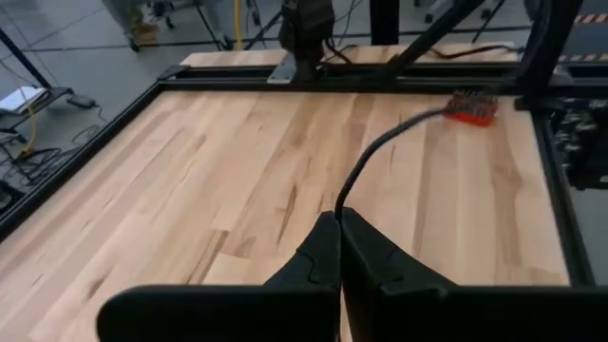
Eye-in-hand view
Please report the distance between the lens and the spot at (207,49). 285.8 centimeters
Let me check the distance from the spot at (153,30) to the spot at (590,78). 381.8 centimeters
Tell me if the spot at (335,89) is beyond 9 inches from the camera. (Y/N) Y
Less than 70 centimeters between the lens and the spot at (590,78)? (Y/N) Y
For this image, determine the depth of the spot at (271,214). 41.0 centimeters
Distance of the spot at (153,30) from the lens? 331.8 centimeters
